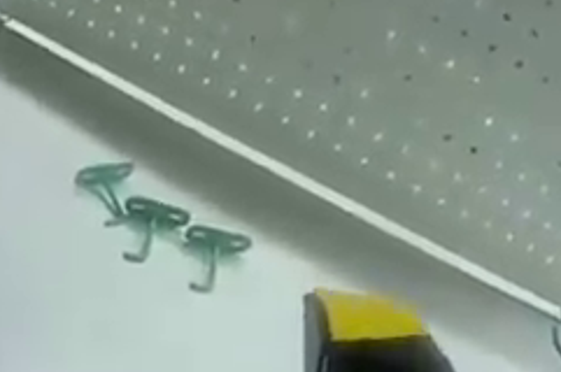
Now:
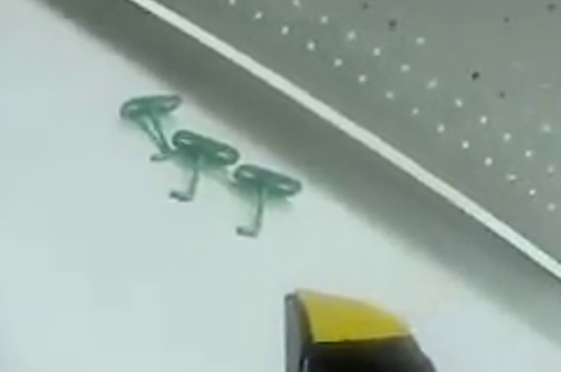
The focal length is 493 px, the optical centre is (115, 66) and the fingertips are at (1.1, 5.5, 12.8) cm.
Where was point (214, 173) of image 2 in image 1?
[166, 234]
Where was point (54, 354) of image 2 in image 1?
out of view
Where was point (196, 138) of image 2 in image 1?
[148, 202]
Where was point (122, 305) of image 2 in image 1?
[80, 360]
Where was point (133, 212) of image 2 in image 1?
[88, 275]
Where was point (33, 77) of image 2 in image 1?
out of view
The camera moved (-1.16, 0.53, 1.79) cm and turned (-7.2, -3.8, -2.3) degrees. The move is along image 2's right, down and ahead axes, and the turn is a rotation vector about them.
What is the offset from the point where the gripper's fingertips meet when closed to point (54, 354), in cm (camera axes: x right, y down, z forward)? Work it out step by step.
Match in image 1: out of view, so can't triangulate
Depth by eye ≈ 19.1 cm
Right of the camera ≈ -2.7 cm
Down from the camera ≈ 12.8 cm
Offset = (right, down, depth) - fingertips = (-2.7, 12.8, 19.1) - (1.1, 5.5, 12.8) = (-3.8, 7.3, 6.3) cm
Is that point where the fingertips would close? no
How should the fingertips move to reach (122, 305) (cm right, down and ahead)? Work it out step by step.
Match in image 1: (80, 360)
Lens distortion: too large to triangulate
Depth by eye ≈ 22.0 cm
Right of the camera ≈ 0.3 cm
Down from the camera ≈ 11.7 cm
Offset = (right, down, depth) - fingertips = (0.3, 11.7, 22.0) - (1.1, 5.5, 12.8) = (-0.8, 6.2, 9.2) cm
Is that point where the fingertips would close? no
